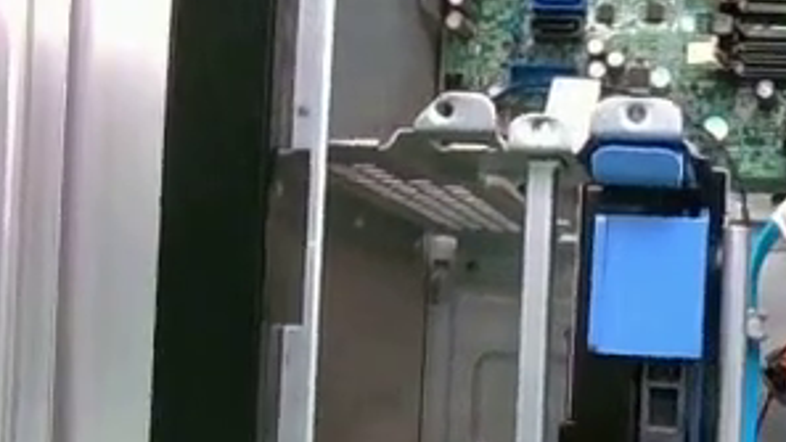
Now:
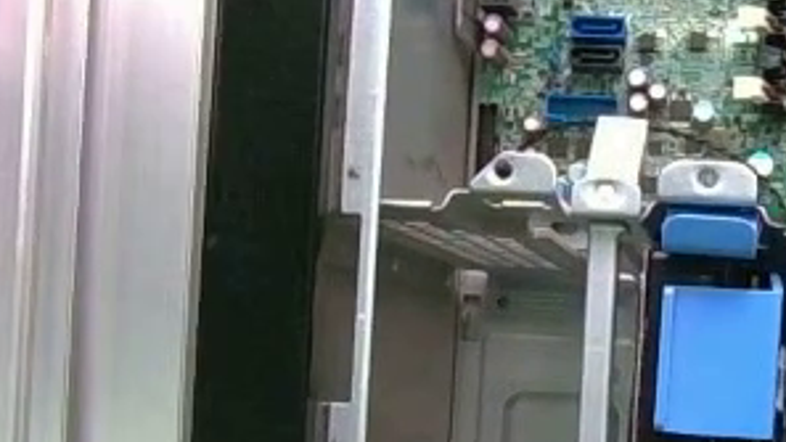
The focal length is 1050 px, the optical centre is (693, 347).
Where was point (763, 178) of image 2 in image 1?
[719, 141]
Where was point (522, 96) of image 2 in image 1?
[487, 67]
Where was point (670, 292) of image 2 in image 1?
[602, 220]
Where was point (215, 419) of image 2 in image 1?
[175, 340]
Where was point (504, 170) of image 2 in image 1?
[445, 109]
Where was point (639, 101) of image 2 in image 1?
[598, 69]
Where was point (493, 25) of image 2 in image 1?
out of view
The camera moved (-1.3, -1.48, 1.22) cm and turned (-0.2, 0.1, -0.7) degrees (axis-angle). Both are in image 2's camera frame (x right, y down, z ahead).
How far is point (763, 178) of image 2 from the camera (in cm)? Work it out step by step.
Match in image 1: (719, 141)
Lens distortion: small
With the camera's turn undone = (719, 141) rotated by (0.2, -0.1, 0.7) degrees = (720, 138)
Disparity in x = 720 - 763 = -43 px
Pixels from centre = 720 - 693 = 27 px
Depth = (focal length * move right - pixels from centre * move ahead) / disparity = (1050 * (-1.3) - 27 * 1.22) / (-43) = (-1365 - 32.94) / (-43) = -1397.94 / (-43) = 32.5 cm
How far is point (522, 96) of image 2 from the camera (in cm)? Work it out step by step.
Match in image 1: (487, 67)
Lens distortion: small
With the camera's turn undone = (487, 67) rotated by (0.2, -0.1, 0.7) degrees = (488, 60)
Disparity in y = 60 - 96 = -36 px
Pixels from centre = 60 - 347 = -287 px
Depth = (focal length * move down - pixels from centre * move ahead) / disparity = (1050 * (-1.48) - (-287) * 1.22) / (-36) = (-1554 - (-350.14)) / (-36) = -1203.86 / (-36) = 33.4 cm
